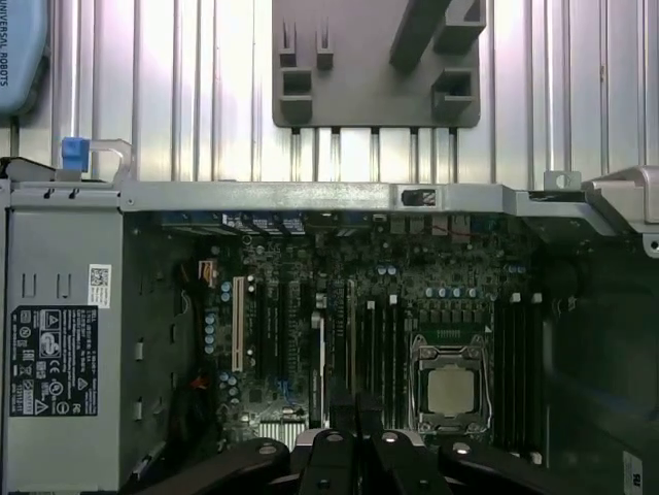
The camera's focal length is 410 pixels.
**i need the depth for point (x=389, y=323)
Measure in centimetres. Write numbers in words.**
thirty-eight centimetres

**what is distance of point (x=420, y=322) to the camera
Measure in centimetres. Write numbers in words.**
thirty-nine centimetres

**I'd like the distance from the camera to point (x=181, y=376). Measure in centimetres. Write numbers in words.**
thirty-four centimetres

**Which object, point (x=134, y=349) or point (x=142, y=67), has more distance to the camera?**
point (x=142, y=67)

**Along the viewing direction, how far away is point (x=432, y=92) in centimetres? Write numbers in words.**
forty centimetres

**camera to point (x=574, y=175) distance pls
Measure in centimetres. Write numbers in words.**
twenty-six centimetres

